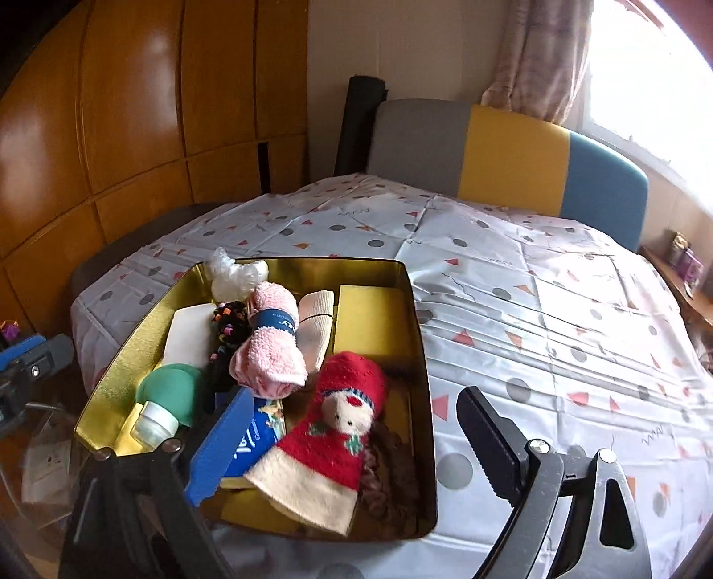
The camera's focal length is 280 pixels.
1. What's the depth to the point at [530, 255]? Reply in plain English.
Looks like 48.5 centimetres.
2. What's the depth to the point at [350, 260]? Reply in plain English.
Looks like 30.9 centimetres.
3. What's the depth to the point at [366, 99]? Reply in plain English.
Looks like 91.7 centimetres.
4. What's the depth to the point at [557, 200]? Reply in plain English.
Looks like 67.7 centimetres.
